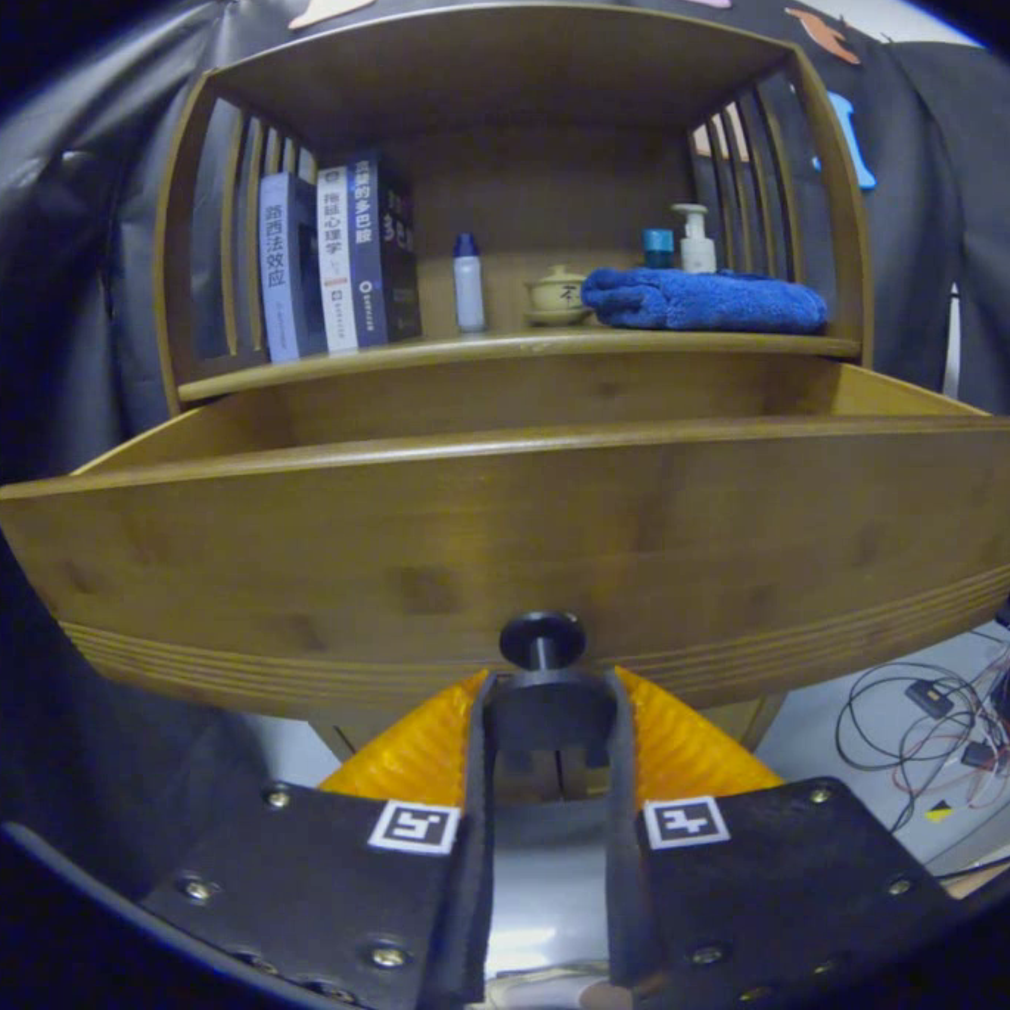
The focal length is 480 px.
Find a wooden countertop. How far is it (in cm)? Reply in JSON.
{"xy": [484, 350], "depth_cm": 30.7}
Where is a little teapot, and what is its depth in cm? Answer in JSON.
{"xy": [558, 297], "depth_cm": 50.2}
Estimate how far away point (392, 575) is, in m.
0.14
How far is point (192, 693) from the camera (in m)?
0.17
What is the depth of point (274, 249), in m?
0.37
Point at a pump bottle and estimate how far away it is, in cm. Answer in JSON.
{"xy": [695, 239], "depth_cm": 50.9}
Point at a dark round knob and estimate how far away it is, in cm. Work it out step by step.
Position in the image: (540, 637)
Opposite edges: (499, 642), (586, 642)
Size in pixels = 586 - 499 = 87 px
Real size: about 2.8 cm
Distance = focal length * real size / size in pixels = 480 * 2.8 / 87 = 15.4 cm
